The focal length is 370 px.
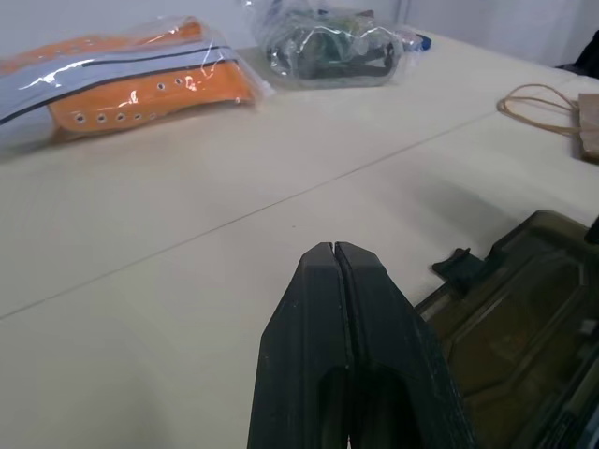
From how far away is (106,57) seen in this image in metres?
0.311

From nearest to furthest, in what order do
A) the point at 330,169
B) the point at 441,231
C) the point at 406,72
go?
the point at 441,231, the point at 330,169, the point at 406,72

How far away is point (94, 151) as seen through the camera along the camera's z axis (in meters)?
0.321

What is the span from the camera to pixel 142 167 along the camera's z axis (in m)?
0.308

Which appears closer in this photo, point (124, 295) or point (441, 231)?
point (124, 295)

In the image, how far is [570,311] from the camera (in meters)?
0.206

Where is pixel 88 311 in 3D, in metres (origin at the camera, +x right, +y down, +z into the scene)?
(-0.114, 0.045, 0.197)

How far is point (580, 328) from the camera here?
0.196 meters

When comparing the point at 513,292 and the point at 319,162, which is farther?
the point at 319,162

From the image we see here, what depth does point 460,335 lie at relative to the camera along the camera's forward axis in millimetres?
192

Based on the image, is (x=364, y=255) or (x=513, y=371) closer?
(x=364, y=255)

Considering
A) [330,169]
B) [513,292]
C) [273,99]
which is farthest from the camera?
[273,99]

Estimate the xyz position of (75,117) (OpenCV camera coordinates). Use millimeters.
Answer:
(-185, -91, 301)

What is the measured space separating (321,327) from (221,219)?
211 millimetres

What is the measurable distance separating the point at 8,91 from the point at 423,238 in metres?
0.328

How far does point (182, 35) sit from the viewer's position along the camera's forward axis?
0.383 meters

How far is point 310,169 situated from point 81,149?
203 millimetres

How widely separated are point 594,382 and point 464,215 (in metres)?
0.137

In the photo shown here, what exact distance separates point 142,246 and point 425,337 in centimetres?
21.3

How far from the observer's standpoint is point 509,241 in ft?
0.825

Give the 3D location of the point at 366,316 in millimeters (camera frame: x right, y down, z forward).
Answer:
(12, 16, 64)

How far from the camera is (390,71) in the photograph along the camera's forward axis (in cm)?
48.6

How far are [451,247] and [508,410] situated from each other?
113 mm
